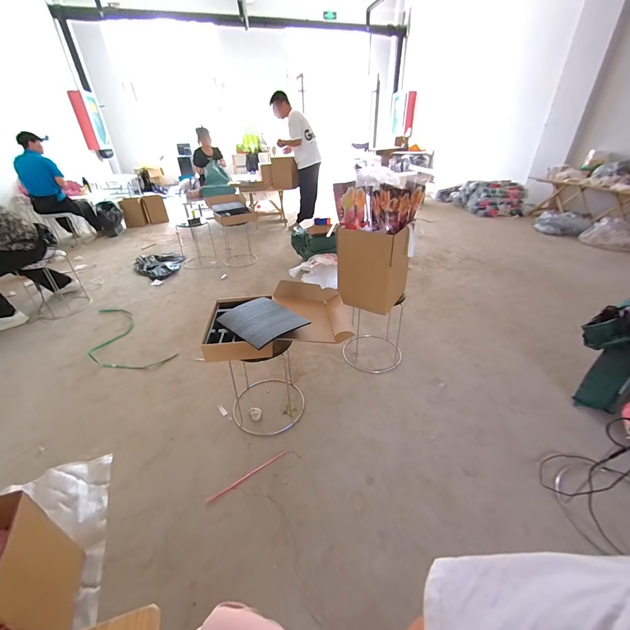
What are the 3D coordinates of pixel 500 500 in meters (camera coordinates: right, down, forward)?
(0.694, 0.696, 1.094)

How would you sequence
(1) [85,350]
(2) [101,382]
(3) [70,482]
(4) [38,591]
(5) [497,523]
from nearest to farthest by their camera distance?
(4) [38,591]
(5) [497,523]
(3) [70,482]
(2) [101,382]
(1) [85,350]

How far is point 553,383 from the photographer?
1438mm

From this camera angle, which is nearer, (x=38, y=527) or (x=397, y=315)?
(x=38, y=527)

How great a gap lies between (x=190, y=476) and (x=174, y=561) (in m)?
0.292

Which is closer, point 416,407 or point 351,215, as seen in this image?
point 351,215

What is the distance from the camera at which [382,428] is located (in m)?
1.380

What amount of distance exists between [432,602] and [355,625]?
841 millimetres

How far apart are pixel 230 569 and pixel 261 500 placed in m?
0.215

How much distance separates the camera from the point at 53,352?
1.888m

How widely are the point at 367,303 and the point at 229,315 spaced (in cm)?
64.0

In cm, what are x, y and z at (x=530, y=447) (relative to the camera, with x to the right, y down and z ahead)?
(95.7, 59.0, 129.5)

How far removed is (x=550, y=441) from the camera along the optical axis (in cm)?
125.2

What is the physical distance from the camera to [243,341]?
111.6cm

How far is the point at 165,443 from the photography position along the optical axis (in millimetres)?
1335

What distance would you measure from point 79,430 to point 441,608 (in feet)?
5.629

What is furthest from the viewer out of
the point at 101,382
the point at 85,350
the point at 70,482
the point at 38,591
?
the point at 85,350

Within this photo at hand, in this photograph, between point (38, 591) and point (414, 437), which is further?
point (414, 437)

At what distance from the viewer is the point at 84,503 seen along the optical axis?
1.125 m

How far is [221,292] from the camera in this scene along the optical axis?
2.581 m

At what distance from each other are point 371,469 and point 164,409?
1061 mm

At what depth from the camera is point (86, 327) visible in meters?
2.104

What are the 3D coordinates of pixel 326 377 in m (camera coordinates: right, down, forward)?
(0.064, 0.351, 1.653)
